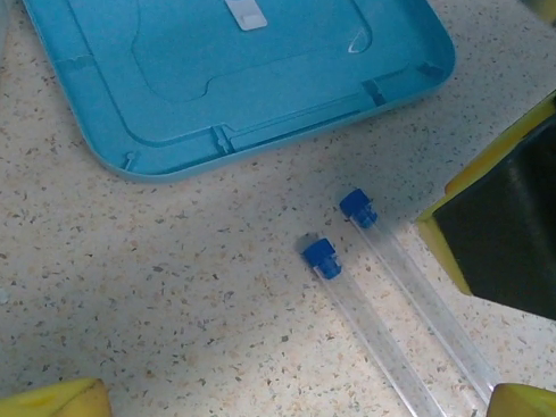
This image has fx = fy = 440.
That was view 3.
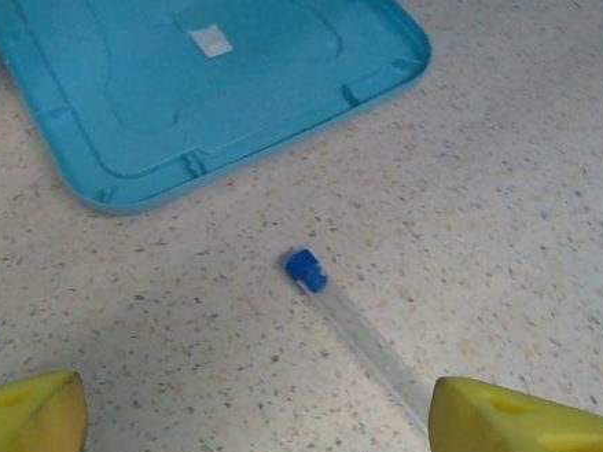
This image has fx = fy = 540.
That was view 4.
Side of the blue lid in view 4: left.
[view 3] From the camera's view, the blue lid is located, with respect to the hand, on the left.
